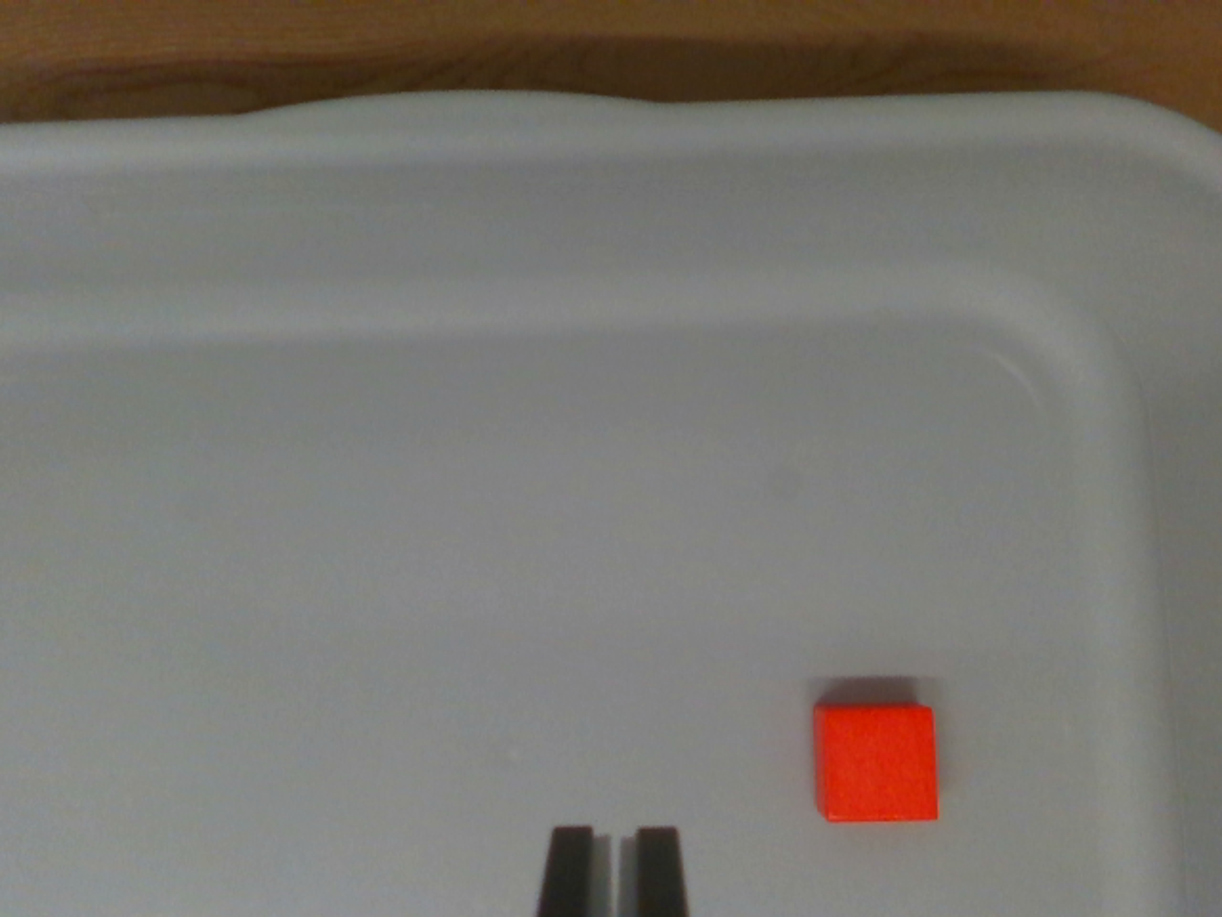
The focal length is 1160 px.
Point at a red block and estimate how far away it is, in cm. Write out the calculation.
Position in the image: (875, 759)
Endpoints: (816, 763), (934, 763)
Apparent size = 934 - 816 = 118 px
Real size ≈ 4.7 cm
Distance from the camera = focal length × real size / apparent size = 1160 × 4.7 / 118 = 46.2 cm
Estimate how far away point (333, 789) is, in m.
0.480
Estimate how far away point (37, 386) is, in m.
0.490
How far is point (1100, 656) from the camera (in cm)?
49.1
